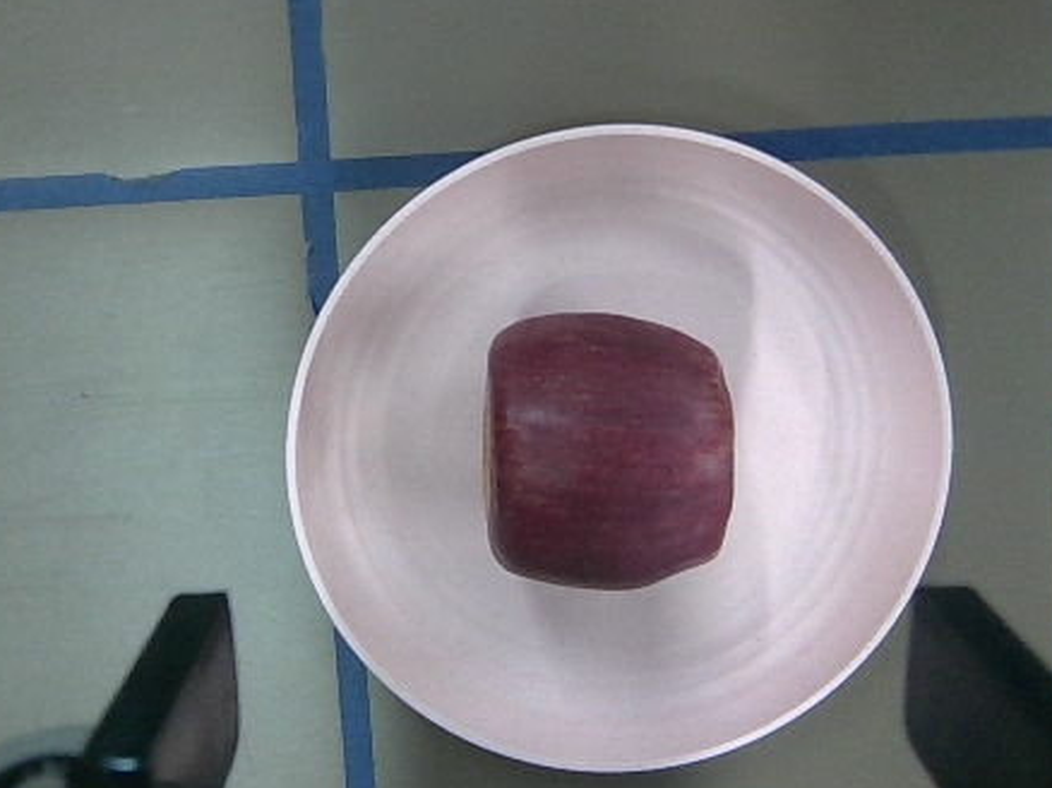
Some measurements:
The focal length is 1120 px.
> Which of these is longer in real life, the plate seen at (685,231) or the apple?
plate
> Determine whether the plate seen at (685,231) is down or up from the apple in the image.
up
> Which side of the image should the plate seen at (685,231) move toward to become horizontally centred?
left
